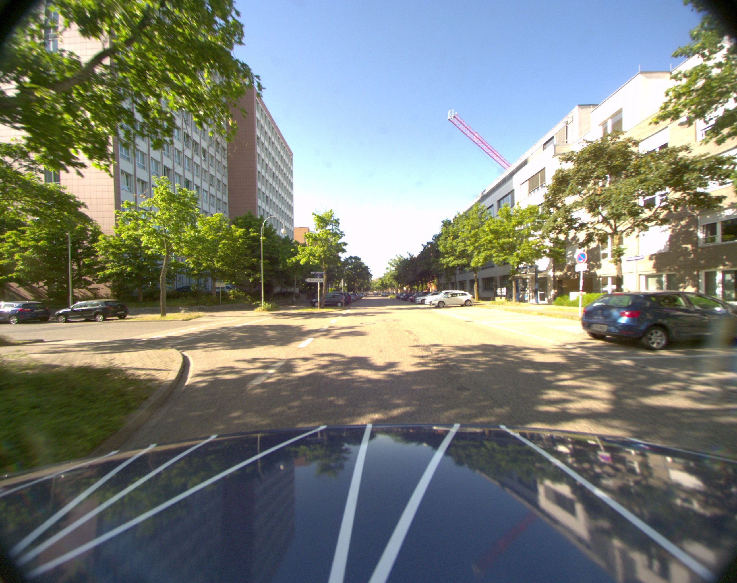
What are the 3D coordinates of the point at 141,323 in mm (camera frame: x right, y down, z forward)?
(-14753, 1849, 16702)

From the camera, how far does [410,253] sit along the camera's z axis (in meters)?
60.3

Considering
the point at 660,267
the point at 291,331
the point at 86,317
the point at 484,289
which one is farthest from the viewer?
the point at 484,289

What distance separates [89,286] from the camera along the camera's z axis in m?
22.1

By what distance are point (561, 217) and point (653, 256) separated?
8370mm

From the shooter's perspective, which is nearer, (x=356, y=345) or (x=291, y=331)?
(x=356, y=345)

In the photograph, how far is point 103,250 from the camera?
818 inches

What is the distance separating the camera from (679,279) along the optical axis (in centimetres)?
1493

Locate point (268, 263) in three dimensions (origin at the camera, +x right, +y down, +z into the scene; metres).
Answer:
(-11.10, -3.41, 28.41)

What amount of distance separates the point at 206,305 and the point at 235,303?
252 centimetres

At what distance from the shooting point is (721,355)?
616cm

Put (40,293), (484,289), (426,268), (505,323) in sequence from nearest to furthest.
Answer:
(505,323)
(40,293)
(484,289)
(426,268)

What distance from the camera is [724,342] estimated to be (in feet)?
20.6

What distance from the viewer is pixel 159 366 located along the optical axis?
5.97m

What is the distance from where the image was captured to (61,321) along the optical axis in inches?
680

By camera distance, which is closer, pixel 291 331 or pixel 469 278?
pixel 291 331

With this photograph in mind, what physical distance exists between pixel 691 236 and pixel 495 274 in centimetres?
2319

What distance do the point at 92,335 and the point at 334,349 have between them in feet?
42.0

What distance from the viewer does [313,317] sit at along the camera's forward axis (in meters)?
17.7

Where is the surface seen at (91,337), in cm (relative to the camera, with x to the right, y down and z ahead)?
(-1231, 190, 1144)

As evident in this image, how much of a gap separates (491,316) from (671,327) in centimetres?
1013

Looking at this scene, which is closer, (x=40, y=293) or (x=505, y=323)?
(x=505, y=323)

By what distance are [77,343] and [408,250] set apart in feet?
182
